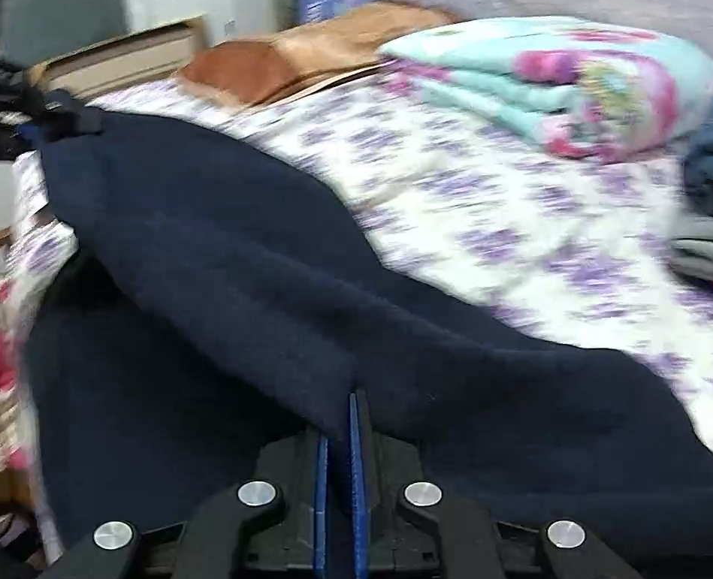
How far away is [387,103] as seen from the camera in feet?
2.017

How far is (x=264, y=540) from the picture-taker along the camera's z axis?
6.8 cm

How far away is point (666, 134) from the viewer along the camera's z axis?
452mm

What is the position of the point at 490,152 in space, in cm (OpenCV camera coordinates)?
(14.3, -14.4, 46.2)

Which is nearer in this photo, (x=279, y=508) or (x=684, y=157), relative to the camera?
(x=279, y=508)

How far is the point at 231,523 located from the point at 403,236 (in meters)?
0.298

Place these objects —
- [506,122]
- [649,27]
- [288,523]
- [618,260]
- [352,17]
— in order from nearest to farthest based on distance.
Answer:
[288,523], [618,260], [506,122], [649,27], [352,17]

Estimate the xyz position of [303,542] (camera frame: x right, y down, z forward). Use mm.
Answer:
(-8, 42, 68)

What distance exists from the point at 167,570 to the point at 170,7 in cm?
178.8

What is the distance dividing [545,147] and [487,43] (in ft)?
0.649

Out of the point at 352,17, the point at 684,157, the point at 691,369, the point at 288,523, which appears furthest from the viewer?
the point at 352,17

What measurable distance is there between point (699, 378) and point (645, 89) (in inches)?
14.01

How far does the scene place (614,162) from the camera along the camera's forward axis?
0.426m

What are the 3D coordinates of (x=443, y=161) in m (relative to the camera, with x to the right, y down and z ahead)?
(0.089, -0.129, 0.453)

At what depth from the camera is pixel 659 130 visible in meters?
0.434

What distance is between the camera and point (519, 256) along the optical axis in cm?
32.3

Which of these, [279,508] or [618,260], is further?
[618,260]

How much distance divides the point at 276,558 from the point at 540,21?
841mm

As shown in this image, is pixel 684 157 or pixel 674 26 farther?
pixel 674 26

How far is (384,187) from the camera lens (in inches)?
16.45

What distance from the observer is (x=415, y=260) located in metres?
0.321

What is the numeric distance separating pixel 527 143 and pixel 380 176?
0.618 ft

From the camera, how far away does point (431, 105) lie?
0.600 metres
